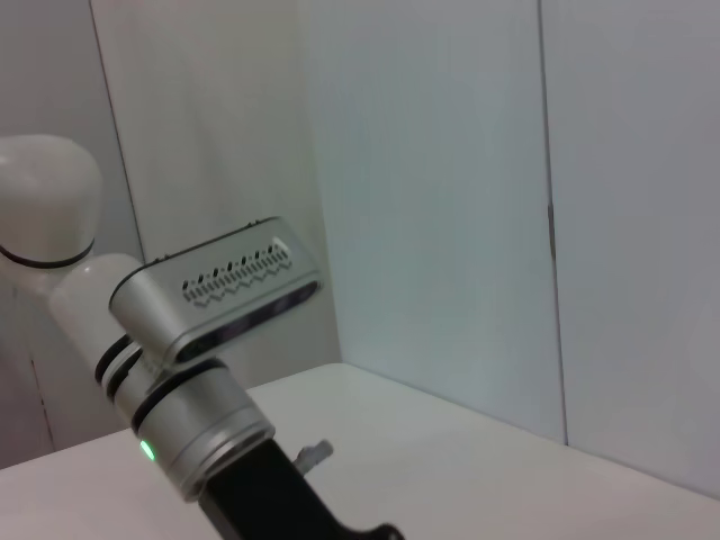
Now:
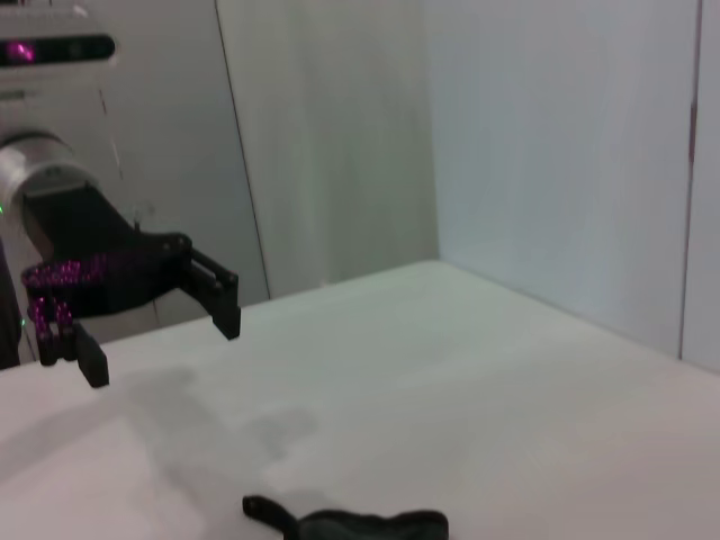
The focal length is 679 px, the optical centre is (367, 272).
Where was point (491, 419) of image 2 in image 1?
[390, 519]
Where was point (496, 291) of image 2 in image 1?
[396, 389]
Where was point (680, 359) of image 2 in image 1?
[566, 445]
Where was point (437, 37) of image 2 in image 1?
[326, 152]
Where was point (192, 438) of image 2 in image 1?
out of view
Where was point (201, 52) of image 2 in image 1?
[102, 168]
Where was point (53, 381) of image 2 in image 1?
out of view
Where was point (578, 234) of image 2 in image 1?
[466, 329]
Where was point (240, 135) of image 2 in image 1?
[142, 247]
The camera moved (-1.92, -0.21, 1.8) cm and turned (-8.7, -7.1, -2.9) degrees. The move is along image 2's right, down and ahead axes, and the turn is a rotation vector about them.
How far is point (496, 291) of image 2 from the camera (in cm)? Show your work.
In image 1: (396, 389)
Lens distortion: small
Without the rotation = (396, 389) rotated by (8.7, 7.1, 2.9) degrees = (477, 289)
Parallax in x = 477 - 496 = -19 px
Pixels from centre = 477 - 367 = 110 px
Depth = (focal length · move right - pixels from centre · move ahead) / parallax = (679 · (-1.92) - 110 · 1.8) / (-19) = (-1303.68 - 198) / (-19) = -1501.68 / (-19) = 79.0 cm
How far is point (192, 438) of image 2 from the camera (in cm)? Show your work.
In image 1: out of view, so can't triangulate
Depth by eye ≈ 55.6 cm
